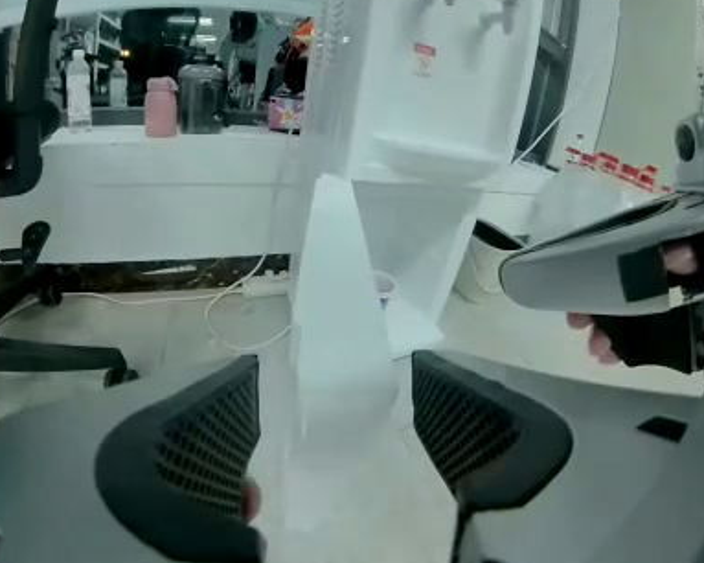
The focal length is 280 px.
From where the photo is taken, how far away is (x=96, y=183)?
16.52 inches

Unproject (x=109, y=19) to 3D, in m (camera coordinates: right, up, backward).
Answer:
(-0.746, 0.756, -0.415)

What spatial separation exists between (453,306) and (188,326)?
68.6 cm

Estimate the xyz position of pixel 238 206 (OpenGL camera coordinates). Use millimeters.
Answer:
(-262, 165, -584)

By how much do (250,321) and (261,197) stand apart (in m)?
0.286

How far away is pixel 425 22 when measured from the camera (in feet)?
0.809

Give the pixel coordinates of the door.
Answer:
(339, 341)

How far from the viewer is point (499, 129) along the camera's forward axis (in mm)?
367

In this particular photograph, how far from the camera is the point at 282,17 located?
0.604m

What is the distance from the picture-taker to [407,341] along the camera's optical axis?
1.876 ft

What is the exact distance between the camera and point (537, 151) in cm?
132.9

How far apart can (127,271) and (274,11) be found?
0.870 metres

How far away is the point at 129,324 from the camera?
51.5 centimetres

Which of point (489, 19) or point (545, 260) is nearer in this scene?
point (545, 260)

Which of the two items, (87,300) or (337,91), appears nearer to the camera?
(337,91)

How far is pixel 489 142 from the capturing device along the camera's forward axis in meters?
0.380

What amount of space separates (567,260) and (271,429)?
481 mm

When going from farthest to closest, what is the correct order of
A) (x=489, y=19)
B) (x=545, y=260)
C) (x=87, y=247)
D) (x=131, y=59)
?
(x=131, y=59) → (x=87, y=247) → (x=489, y=19) → (x=545, y=260)
